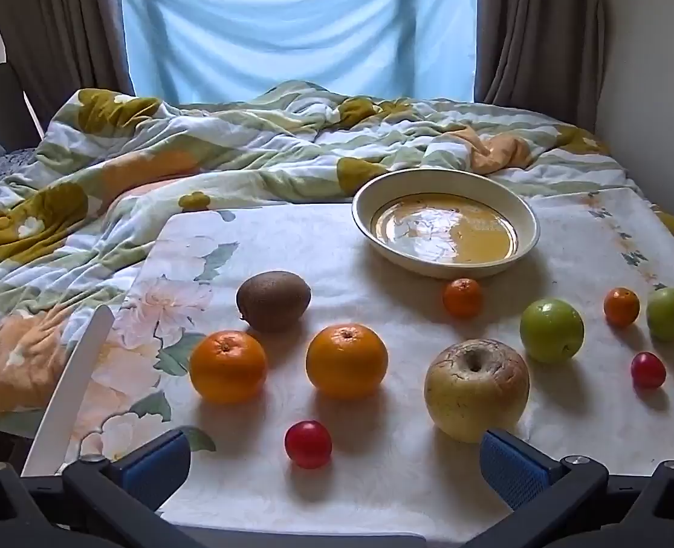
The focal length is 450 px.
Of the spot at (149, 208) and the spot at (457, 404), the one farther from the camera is the spot at (149, 208).
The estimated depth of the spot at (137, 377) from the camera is thirty-four centimetres.
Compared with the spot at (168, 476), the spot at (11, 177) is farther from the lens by eighty-three centimetres.
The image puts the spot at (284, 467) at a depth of twenty-eight centimetres.
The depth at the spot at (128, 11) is one hundred thirty-six centimetres.
